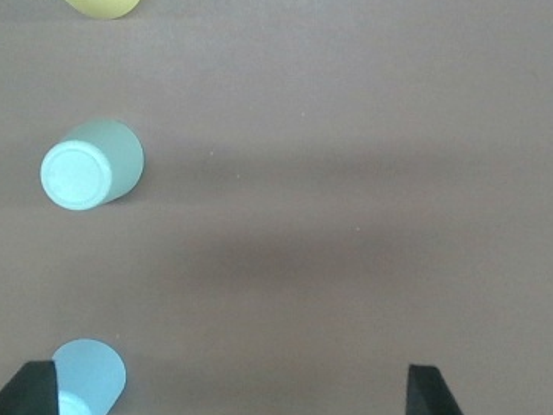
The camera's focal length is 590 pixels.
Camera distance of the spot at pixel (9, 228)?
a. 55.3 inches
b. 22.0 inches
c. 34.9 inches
b

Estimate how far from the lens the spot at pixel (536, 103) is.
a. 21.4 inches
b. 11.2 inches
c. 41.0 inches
a

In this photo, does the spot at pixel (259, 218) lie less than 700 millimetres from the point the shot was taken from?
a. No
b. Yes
b

